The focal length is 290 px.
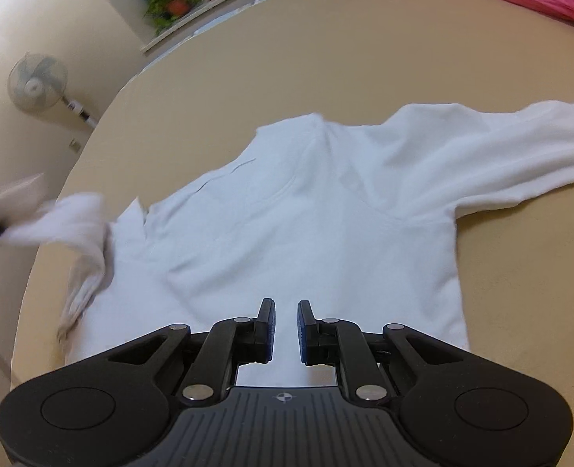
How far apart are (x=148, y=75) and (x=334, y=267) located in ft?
3.945

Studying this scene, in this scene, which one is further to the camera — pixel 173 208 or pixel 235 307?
pixel 173 208

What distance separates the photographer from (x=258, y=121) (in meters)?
0.406

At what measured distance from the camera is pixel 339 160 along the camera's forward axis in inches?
10.95

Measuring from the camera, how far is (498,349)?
15.2cm

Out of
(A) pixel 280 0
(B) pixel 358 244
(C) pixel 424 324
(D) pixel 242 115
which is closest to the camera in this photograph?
(C) pixel 424 324

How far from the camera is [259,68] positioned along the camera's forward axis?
0.520m

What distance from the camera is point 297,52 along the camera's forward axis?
49.7 centimetres

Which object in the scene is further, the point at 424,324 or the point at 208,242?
the point at 208,242

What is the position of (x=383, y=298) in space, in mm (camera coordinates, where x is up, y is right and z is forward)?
(-46, 69, 200)

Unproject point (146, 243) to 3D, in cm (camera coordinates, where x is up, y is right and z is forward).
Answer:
(-1.3, -18.2, 35.0)

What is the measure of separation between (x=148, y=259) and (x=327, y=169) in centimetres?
23.6

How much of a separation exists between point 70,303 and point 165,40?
1853mm

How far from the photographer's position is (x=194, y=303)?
0.888ft

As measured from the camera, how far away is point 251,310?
0.242m

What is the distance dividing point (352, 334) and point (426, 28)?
554 mm

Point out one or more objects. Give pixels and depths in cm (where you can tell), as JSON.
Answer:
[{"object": "standing fan", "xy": [37, 84]}, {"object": "potted plant", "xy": [174, 1], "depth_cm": 152.0}]

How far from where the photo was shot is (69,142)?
162.3 centimetres
